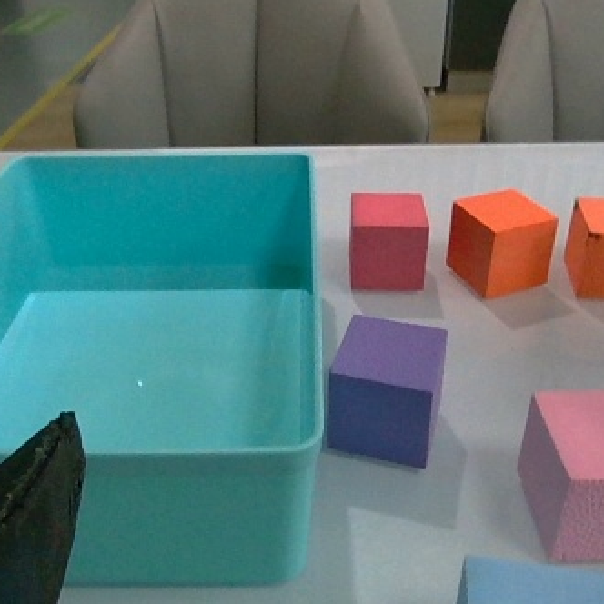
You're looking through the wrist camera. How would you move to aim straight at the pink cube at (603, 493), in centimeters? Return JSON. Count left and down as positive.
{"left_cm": -13.5, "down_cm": 19.4}
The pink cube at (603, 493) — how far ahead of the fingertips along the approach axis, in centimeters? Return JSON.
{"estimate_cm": 15.7}
